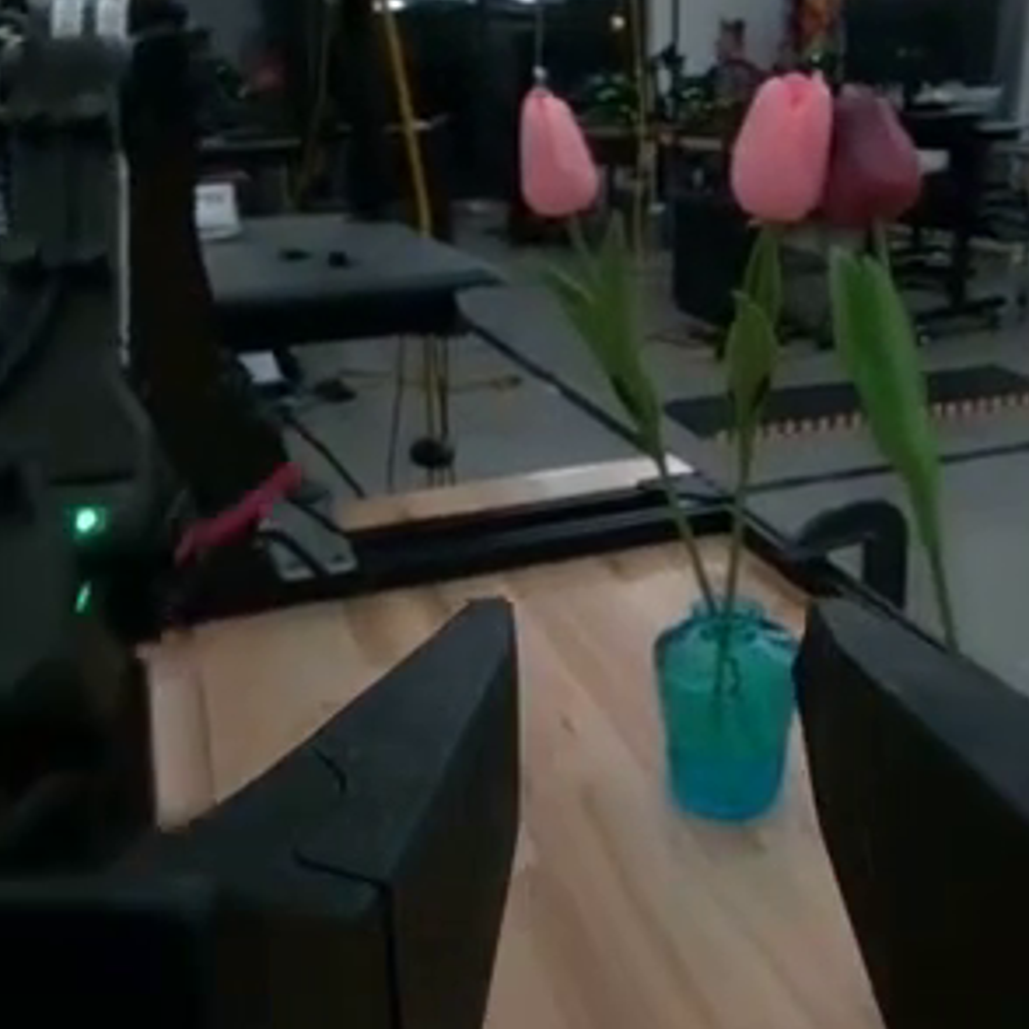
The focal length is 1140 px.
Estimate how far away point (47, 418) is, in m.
0.376
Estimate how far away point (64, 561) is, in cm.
28.4
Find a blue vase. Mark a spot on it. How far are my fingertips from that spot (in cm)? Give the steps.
Where the fingertips would meet: pixel (672, 647), depth: about 10.9 cm
Blue vase: pixel (729, 652), depth: about 51.9 cm
Ahead = object depth - fingertip depth = 51.9 - 10.9 = 41.0 cm
Right of the fingertips: about 6.6 cm
Down from the fingertips: about 7.2 cm
Distance = sqrt(ahead^2 + right^2 + down^2) = sqrt(41.0^2 + 6.6^2 + 7.2^2) = 42.1 cm
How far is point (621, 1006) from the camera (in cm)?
42.7
